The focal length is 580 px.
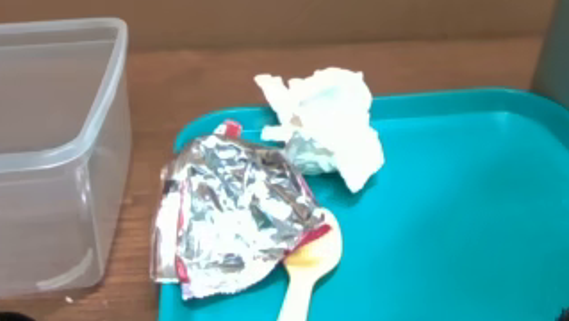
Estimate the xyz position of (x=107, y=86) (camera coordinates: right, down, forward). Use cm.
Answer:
(-9.7, -4.1, 31.7)

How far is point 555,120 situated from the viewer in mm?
449

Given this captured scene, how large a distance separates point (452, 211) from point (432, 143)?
8.1 centimetres

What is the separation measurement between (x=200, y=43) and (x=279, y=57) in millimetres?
92

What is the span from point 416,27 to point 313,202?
1.166ft

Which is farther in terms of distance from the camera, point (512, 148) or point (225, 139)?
point (512, 148)

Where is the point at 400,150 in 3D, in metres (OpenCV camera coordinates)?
(0.086, -0.008, 0.432)

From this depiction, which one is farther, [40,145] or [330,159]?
[40,145]

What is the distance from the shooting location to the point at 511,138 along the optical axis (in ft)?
1.457

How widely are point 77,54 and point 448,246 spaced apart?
0.278m

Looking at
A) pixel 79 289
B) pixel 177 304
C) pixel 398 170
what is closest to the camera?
pixel 177 304

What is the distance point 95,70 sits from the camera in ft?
1.341

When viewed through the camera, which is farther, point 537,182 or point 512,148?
point 512,148

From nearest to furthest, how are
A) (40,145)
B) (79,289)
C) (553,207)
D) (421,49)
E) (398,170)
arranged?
(79,289)
(553,207)
(398,170)
(40,145)
(421,49)

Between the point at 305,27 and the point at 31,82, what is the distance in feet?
0.967

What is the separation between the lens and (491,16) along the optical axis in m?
0.605

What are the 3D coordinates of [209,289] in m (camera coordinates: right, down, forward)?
(-0.039, 0.067, 0.307)

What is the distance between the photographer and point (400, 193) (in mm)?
390

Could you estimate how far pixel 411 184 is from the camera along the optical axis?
39.8 centimetres

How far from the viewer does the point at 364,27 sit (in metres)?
0.608

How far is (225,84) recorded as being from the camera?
537 mm

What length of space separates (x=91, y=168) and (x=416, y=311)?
18.2cm

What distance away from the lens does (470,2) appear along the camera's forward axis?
596mm
